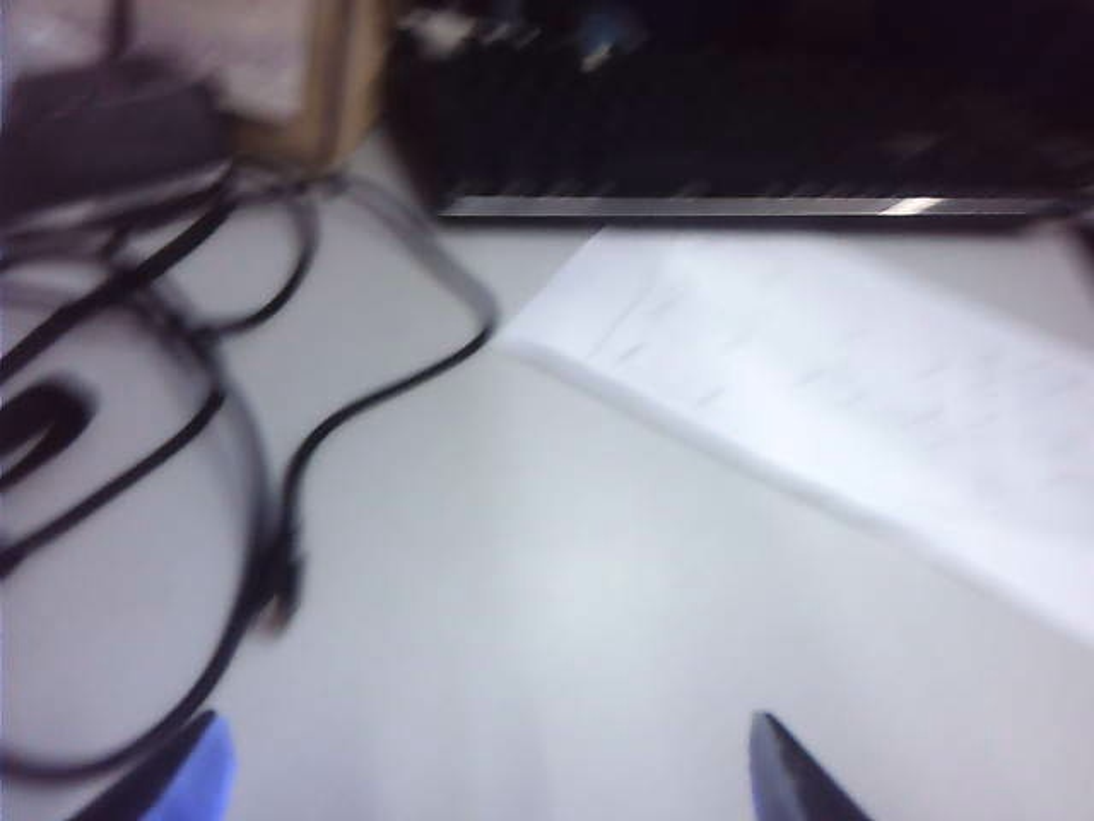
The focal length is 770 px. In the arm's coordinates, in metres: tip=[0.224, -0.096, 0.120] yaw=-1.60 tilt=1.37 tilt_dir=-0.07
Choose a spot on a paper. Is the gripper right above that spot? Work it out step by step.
Paper: pixel (876, 392)
Spot straight below the gripper: below the image
Offset right in the image ≈ 0.170 m
Offset up in the image ≈ 0.224 m
Image right, in the arm's axes = (cos(yaw), sin(yaw)) = (cos(-1.60), sin(-1.60)) = (-0.029, -1.000)
Image up, in the arm's axes = (-sin(yaw), cos(yaw)) = (1.000, -0.029)
Move = offset right * image right + offset up * image up = 0.170 * (-0.029, -1.000) + 0.224 * (1.000, -0.029) = (0.219, -0.176) m
New position = tip + move = (0.224, -0.096) + (0.219, -0.176) = (0.443, -0.272) m
Distance to move = sqrt(0.219^2 + (-0.176)^2) = 0.281 m
Lined up (within 0.02 m)? 0.281 >= 0.02, so no
